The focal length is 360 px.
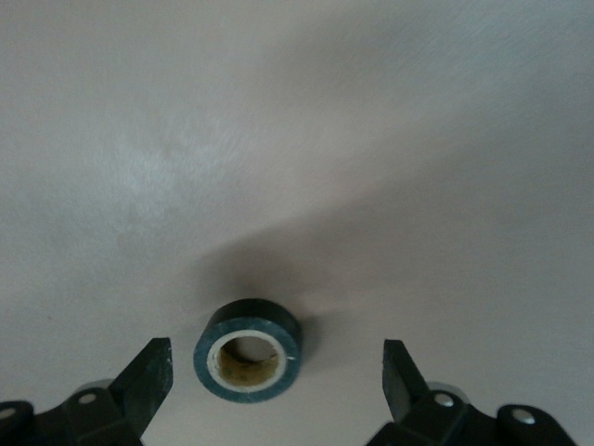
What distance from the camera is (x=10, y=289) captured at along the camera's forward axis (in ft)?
0.604

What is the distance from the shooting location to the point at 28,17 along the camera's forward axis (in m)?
0.148

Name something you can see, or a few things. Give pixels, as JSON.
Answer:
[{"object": "black tape ring", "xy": [247, 350]}]

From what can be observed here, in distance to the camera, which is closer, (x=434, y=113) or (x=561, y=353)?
(x=434, y=113)

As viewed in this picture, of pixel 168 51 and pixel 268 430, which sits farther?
pixel 268 430

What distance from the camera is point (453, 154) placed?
0.519ft

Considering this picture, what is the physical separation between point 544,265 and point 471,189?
5.4 centimetres

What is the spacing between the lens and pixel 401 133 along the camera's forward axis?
0.156m

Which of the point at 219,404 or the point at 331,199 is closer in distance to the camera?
the point at 331,199

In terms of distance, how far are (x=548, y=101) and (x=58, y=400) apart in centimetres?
29.1

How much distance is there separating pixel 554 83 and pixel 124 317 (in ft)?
0.747

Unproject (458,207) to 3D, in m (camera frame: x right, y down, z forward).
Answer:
(0.073, -0.009, 0.165)

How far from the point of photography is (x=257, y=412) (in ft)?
0.659

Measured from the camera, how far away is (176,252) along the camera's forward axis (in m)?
0.175

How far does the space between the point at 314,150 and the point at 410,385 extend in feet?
0.329

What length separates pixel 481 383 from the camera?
0.191 meters

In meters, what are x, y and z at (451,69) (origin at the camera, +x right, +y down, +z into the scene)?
(0.063, -0.065, 0.148)

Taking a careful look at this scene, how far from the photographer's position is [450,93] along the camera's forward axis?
151 millimetres
